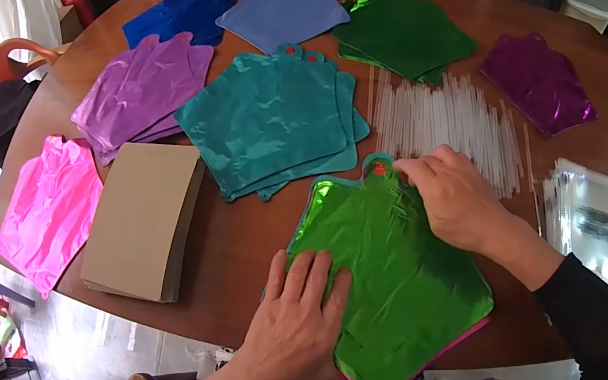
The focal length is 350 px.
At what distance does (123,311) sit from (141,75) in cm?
38.4

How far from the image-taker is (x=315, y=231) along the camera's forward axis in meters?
0.392

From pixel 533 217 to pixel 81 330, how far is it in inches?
57.35

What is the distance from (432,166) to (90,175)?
0.452 metres

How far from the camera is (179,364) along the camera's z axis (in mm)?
1043

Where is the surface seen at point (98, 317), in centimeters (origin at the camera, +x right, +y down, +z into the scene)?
(-78.3, 48.7, 110.7)

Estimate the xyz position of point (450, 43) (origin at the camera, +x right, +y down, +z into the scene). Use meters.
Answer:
(0.247, -0.249, 0.526)

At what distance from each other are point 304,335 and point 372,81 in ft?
1.199

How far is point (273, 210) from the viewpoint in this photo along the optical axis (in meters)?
0.416

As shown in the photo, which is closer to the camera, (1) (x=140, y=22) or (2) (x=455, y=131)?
(2) (x=455, y=131)

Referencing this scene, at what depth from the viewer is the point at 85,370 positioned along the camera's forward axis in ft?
3.348

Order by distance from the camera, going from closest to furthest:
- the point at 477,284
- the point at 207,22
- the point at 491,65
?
the point at 477,284
the point at 491,65
the point at 207,22

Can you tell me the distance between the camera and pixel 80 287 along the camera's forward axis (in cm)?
36.7

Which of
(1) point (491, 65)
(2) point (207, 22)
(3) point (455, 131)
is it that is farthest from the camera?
(2) point (207, 22)

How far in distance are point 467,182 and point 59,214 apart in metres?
0.523

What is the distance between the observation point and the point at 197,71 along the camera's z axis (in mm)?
526

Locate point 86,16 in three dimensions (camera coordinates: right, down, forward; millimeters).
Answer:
(-1239, -934, 1517)

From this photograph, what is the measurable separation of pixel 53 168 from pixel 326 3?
551 millimetres

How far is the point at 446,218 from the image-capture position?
31.7cm

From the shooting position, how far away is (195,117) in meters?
0.476

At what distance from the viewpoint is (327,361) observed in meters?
0.309

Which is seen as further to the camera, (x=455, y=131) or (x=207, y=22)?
(x=207, y=22)
